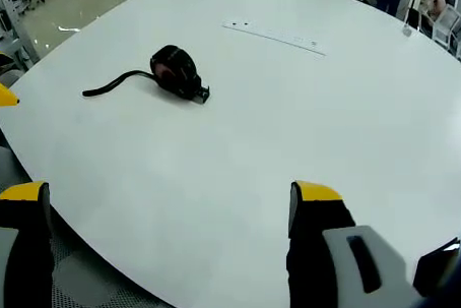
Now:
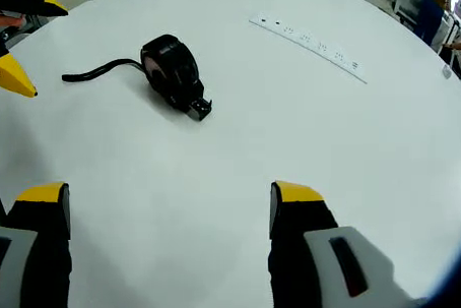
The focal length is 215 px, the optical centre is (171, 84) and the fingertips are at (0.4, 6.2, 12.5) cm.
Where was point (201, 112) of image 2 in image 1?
[203, 97]
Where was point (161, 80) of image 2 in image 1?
[171, 79]
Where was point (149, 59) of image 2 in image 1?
[159, 64]
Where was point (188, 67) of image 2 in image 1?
[189, 65]
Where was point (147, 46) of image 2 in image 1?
[156, 55]
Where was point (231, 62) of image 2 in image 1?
[215, 59]
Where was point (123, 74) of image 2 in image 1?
[136, 82]
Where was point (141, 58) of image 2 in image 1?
[151, 66]
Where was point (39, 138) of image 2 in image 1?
[71, 147]
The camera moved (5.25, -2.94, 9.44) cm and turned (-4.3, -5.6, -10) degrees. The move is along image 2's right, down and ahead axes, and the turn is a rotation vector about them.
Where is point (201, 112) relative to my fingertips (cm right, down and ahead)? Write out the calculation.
Match in image 1: (203, 97)
Lens distortion: small
With the camera's turn undone = (203, 97) rotated by (4.3, 5.6, 10) degrees = (223, 88)
Parallax in y = 88 - 112 = -24 px
Pixels from centre = 88 - 84 = 4 px
Depth = (focal length * move down - pixels from centre * move ahead) / parallax = (215 * (-2.94) - 4 * 9.44) / (-24) = (-632.1 - 37.76) / (-24) = -669.86 / (-24) = 27.9 cm
Right of the camera: about 3.9 cm
Down from the camera: about 3.8 cm
From the fingertips = (right, down, depth) - fingertips = (3.9, 3.8, 27.9) - (0.4, 6.2, 12.5) = (3.5, -2.4, 15.4) cm
Between the fingers? no
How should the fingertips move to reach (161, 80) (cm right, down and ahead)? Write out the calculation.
Match in image 1: (171, 79)
Lens distortion: small
With the camera's turn undone = (171, 79) rotated by (4.3, 5.6, 10) degrees = (194, 65)
Parallax in x = 194 - 161 = 33 px
Pixels from centre = 194 - 171 = 23 px
Depth = (focal length * move right - pixels from centre * move ahead) / parallax = (215 * 5.25 - 23 * 9.44) / 33 = (1128.75 - 217.12) / 33 = 911.63 / 33 = 27.6 cm
Right of the camera = (x - centre x) * depth / focal length = (161 - 171) * 27.6 / 215 = -1.3 cm
Down from the camera = (y - centre y) * depth / focal length = (80 - 84) * 27.6 / 215 = -0.5 cm
From the fingertips = (right, down, depth) - fingertips = (-1.3, -0.5, 27.6) - (0.4, 6.2, 12.5) = (-1.7, -6.7, 15.1) cm
Between the fingers? no
